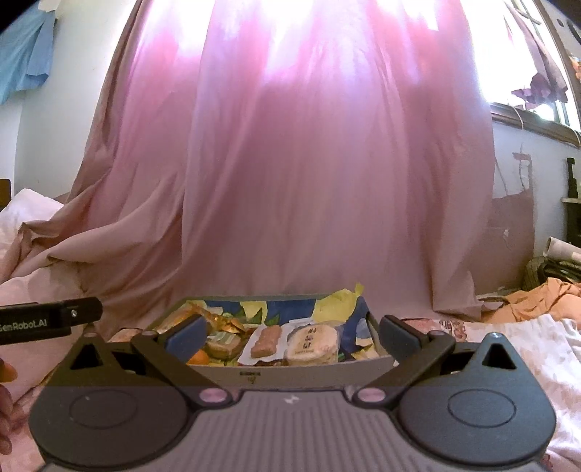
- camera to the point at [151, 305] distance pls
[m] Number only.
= 0.526
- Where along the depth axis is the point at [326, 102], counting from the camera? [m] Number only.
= 0.506
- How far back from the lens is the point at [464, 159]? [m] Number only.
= 0.517
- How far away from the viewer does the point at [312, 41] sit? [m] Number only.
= 0.501
